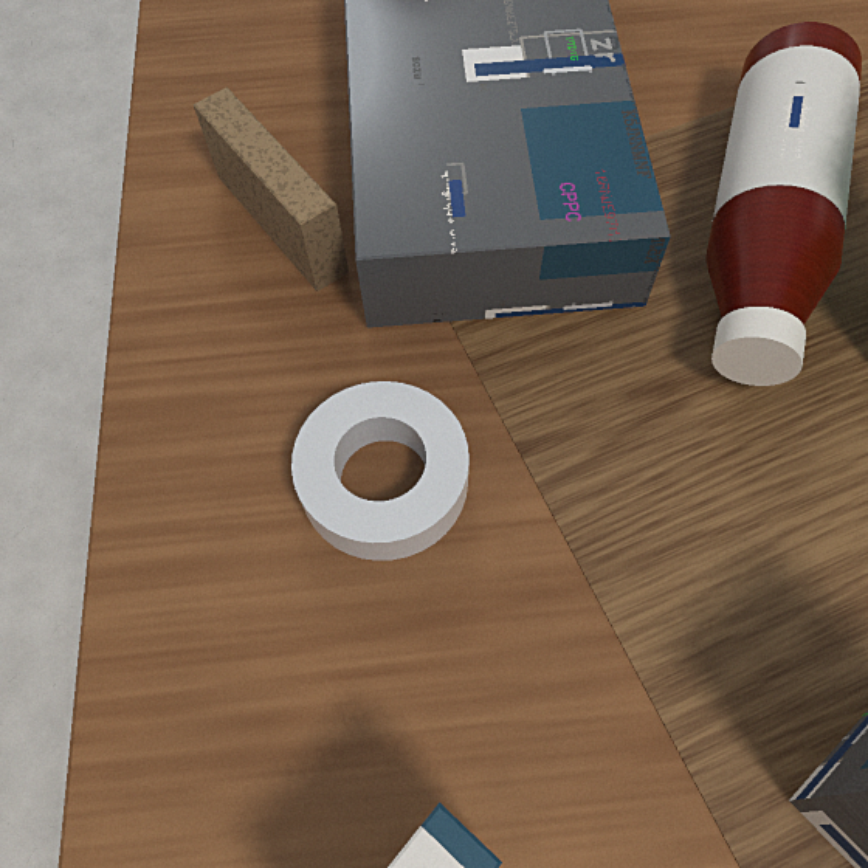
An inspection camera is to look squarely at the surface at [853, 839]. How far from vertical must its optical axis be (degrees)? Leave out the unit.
90
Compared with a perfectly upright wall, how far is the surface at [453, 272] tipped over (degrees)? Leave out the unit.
0
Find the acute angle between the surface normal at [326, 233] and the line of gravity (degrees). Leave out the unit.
90
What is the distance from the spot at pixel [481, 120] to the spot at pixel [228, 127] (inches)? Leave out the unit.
3.9
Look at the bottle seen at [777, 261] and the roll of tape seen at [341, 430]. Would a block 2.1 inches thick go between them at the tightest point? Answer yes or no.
yes
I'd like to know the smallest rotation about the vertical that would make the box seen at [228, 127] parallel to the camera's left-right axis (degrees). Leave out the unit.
53
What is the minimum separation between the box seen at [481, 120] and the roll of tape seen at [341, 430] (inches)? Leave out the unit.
1.4
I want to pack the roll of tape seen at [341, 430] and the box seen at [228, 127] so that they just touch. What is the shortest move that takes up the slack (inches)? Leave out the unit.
2.3
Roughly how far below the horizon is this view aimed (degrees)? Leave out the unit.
64
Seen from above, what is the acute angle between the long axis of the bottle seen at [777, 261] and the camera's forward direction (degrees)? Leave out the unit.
19
